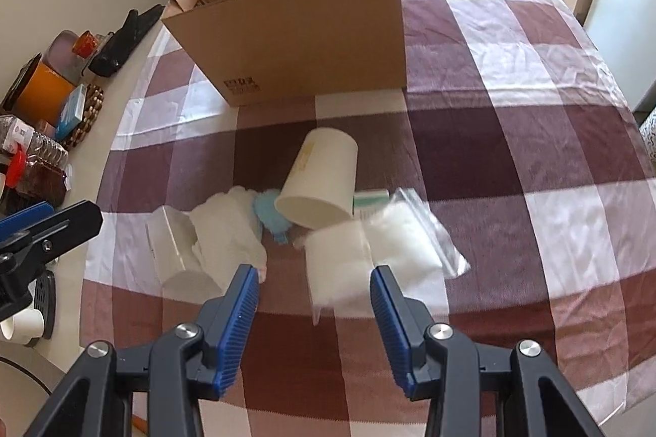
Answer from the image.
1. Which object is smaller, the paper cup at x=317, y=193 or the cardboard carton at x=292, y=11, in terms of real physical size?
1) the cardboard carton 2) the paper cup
2
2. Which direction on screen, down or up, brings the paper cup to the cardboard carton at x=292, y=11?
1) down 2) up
2
